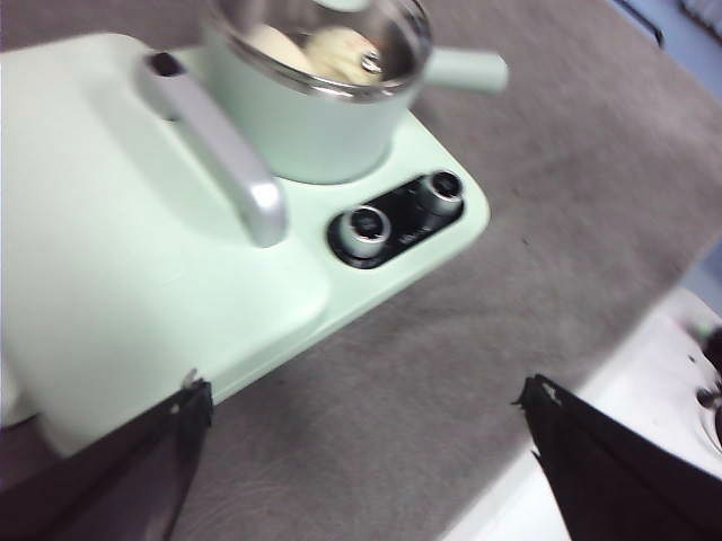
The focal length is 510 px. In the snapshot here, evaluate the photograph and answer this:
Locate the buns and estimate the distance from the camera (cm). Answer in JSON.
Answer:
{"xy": [337, 50], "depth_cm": 33.9}

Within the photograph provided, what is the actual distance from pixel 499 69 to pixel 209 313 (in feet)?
1.01

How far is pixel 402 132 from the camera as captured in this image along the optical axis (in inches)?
17.34

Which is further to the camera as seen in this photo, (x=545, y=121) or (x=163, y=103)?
(x=545, y=121)

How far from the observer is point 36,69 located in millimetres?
320

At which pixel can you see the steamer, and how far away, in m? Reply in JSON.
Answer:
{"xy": [316, 123], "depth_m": 0.329}

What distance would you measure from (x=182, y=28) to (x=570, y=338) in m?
0.47

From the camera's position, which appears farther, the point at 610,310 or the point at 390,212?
the point at 610,310

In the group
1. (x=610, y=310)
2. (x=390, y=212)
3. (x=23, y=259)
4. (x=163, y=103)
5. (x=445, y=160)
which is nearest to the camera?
(x=23, y=259)

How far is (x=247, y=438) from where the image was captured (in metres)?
0.33

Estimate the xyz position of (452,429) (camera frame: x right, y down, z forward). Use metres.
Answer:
(0.061, 0.117, 0.377)

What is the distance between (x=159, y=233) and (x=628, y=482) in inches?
10.55

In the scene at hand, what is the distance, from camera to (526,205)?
1.733 ft

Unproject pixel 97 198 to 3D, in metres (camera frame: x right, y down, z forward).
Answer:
(-0.152, -0.041, 0.289)

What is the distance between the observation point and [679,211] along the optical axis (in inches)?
23.73

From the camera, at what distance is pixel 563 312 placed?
46.9cm

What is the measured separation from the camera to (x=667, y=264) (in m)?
0.55

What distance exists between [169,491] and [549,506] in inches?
13.40

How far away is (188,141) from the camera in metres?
0.32
